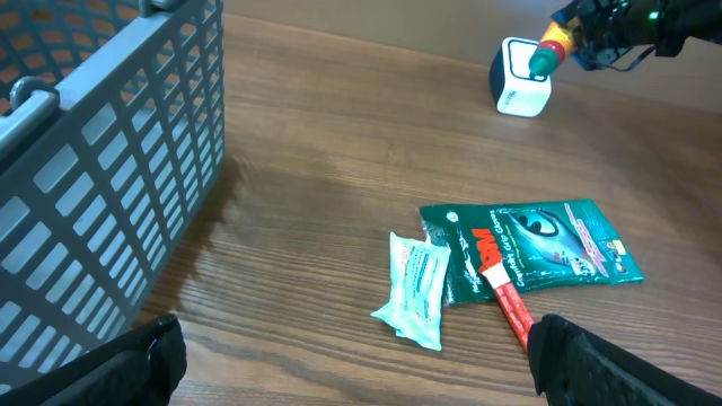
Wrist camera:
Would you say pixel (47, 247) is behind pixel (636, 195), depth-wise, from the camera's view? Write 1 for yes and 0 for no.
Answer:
0
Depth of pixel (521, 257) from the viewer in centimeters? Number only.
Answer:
47.5
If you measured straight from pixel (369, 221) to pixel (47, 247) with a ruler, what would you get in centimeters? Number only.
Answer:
33.9
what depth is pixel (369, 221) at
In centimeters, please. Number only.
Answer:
48.5
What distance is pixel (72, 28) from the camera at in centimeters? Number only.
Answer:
41.8
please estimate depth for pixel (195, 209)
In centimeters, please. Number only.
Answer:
42.2
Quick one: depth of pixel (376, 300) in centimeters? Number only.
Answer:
42.3
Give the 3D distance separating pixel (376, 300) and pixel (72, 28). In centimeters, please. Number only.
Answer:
47.1
